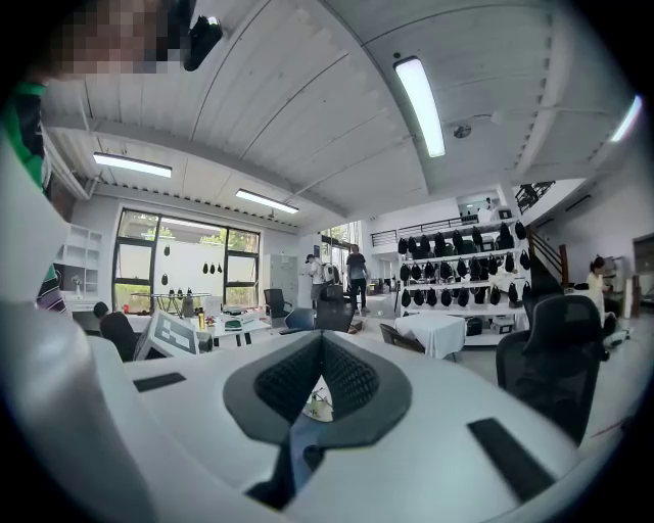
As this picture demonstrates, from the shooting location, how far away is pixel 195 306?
2833 millimetres

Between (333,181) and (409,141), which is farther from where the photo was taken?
(333,181)

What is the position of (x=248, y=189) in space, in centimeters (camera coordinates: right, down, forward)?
(-147.5, -132.3, 265.5)

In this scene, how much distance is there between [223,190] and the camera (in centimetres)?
257.3

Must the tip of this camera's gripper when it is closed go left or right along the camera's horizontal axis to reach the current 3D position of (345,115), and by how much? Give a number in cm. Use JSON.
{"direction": "right", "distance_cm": 22.7}

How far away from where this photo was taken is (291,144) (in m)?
1.71

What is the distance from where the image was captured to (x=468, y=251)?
1803 mm

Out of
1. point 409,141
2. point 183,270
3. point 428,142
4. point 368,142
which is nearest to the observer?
point 428,142

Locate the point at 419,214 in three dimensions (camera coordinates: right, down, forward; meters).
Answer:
(4.689, -2.203, 6.863)

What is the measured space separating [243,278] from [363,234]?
4.81 metres

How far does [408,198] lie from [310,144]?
7.381ft

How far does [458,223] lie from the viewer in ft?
20.71

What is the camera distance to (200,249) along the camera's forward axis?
126.68 inches

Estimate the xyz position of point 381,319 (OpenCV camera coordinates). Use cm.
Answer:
(131.3, 143.3, 335.4)

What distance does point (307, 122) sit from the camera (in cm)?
138.2

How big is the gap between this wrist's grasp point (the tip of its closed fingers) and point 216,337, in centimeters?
146.5

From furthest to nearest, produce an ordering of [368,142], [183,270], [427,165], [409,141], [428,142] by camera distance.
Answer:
[183,270], [427,165], [368,142], [409,141], [428,142]

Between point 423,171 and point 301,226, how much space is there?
142.62 inches

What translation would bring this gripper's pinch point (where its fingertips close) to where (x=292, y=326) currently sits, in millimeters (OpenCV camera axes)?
(-433, 868, 1847)

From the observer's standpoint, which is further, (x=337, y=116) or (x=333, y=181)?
(x=333, y=181)

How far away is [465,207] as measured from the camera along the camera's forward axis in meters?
6.49

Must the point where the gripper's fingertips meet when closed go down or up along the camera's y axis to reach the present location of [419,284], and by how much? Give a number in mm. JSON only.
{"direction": "down", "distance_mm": 372}

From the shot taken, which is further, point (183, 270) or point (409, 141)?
point (183, 270)

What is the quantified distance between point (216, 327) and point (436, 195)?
154.17 inches

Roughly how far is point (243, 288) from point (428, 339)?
14.008 ft

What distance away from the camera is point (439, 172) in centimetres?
207.3

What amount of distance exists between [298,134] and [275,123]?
12.27 inches
